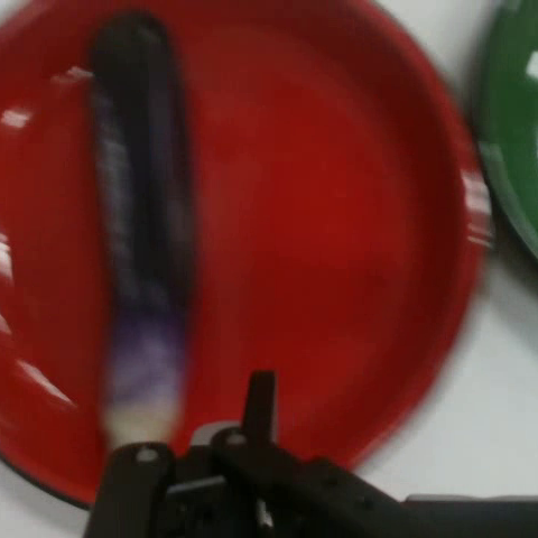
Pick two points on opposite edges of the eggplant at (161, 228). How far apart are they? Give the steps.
Physical size ≈ 3.6 cm
Edges: (107, 230), (194, 227)
Size in the image = √((194 - 107)² + (230 - 227)²) = 87 px
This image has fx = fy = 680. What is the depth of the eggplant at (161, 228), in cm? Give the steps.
Distance = focal length · physical size / size in the image = 680 · 3.6 / 87 = 28.1 cm
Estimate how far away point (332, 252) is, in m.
0.301
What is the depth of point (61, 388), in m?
0.298
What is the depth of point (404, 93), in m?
0.292
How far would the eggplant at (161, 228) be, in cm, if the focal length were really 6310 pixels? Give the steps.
Distance = focal length · physical size / size in the image = 6310 · 3.6 / 87 = 261.1 cm
